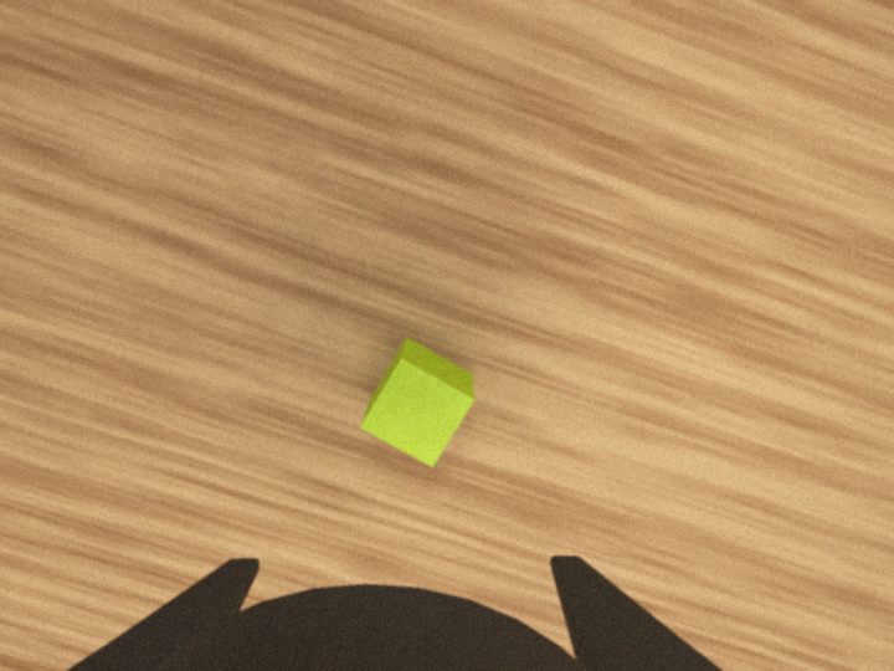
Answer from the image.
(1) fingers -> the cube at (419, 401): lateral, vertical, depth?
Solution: right: 0.0cm / up: 1.4cm / forward: 8.0cm
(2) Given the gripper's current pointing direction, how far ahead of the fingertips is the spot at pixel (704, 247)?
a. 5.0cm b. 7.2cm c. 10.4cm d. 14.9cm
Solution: c
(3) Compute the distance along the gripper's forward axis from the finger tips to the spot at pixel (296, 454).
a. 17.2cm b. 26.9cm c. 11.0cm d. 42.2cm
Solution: c
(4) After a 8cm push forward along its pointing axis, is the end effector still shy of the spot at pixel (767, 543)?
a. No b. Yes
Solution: b
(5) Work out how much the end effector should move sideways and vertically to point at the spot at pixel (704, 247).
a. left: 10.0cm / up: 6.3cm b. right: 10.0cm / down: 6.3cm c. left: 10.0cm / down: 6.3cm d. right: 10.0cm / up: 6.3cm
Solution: d
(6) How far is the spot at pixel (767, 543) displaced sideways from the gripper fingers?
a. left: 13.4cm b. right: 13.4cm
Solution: b
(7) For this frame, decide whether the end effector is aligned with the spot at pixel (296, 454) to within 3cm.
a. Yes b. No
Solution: b
